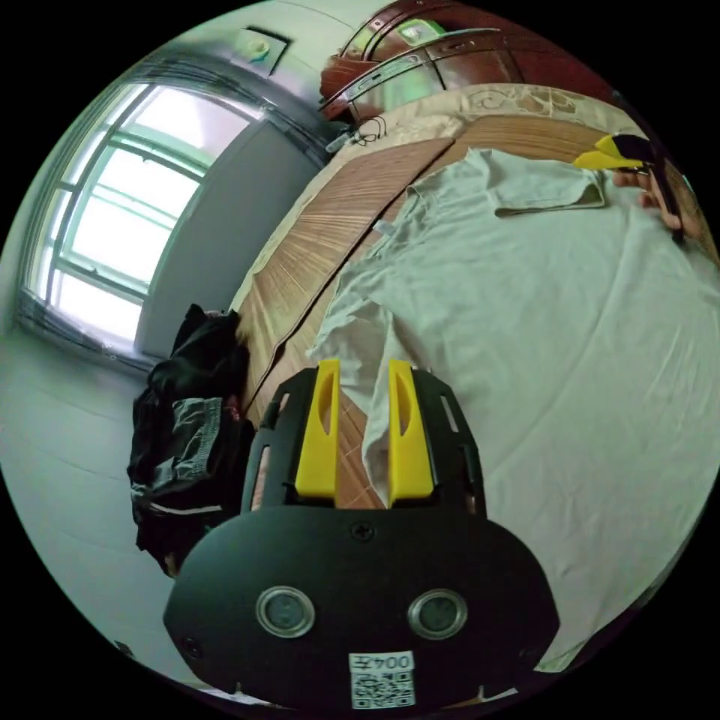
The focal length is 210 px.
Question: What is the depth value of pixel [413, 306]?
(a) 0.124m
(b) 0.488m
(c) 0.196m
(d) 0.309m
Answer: d

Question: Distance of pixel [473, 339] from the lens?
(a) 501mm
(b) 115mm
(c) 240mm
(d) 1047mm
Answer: c

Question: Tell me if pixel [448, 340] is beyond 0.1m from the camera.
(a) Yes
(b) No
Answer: a

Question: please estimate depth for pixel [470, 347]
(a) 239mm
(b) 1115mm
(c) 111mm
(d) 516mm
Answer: a

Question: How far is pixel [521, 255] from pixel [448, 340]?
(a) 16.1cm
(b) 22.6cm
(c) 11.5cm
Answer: a

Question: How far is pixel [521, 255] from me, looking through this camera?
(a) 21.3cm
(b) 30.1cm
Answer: a

